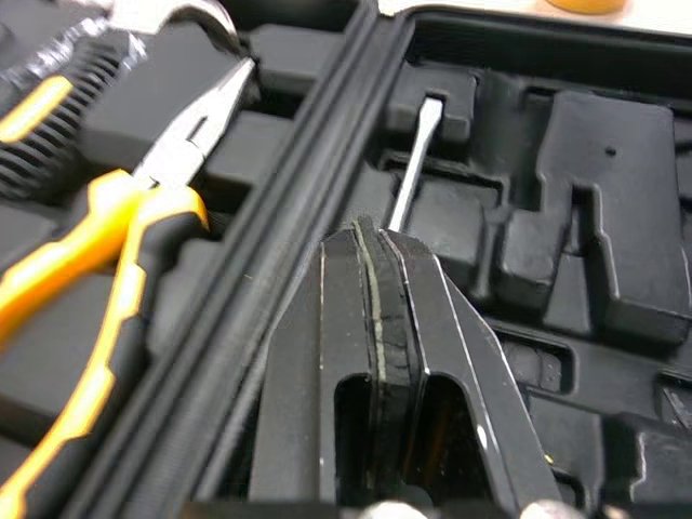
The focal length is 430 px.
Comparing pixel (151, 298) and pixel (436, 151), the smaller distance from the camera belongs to pixel (151, 298).
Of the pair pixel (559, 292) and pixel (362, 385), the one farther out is pixel (559, 292).
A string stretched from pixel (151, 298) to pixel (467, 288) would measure 3 inches.
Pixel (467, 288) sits 5 inches from the camera.
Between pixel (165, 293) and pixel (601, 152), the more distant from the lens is pixel (601, 152).
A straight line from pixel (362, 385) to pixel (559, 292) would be 4 inches long.
